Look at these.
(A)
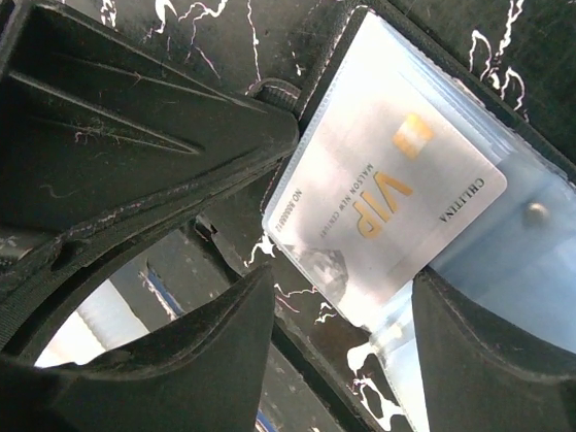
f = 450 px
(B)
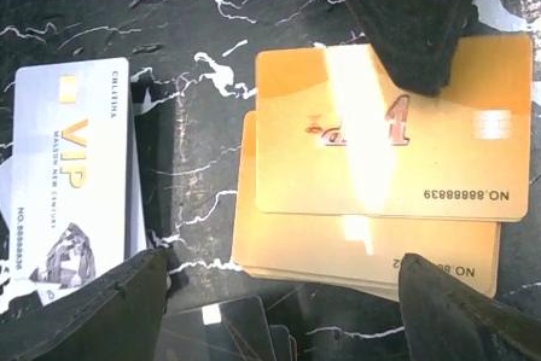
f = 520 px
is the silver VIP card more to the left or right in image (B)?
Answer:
Left.
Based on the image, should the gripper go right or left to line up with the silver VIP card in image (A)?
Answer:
Right.
